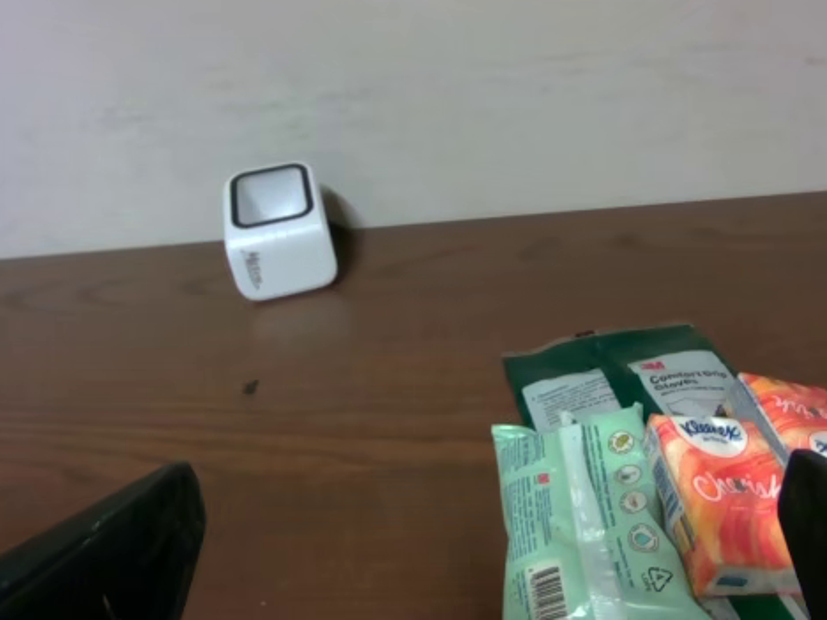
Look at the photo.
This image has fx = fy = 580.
### What vertical jog, in the tool frame, puts the fingertips in line with the pale green wipes packet at pixel 594,566?
Down by 12.5 cm.

### Relative to the TCP, is the small orange packet at pixel 716,467 off to the right? True or false?
True.

### How far into the scene is the small orange packet at pixel 716,467, counting from the camera?
~24.6 cm.

